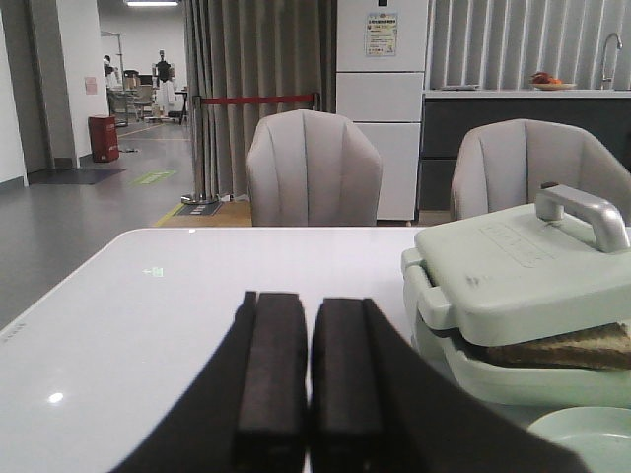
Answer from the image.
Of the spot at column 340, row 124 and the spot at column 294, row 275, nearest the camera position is the spot at column 294, row 275.
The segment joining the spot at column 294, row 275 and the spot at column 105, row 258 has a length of 30.7 centimeters.
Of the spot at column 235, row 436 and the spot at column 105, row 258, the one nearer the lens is the spot at column 235, row 436.
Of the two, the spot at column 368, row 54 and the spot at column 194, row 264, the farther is the spot at column 368, row 54.
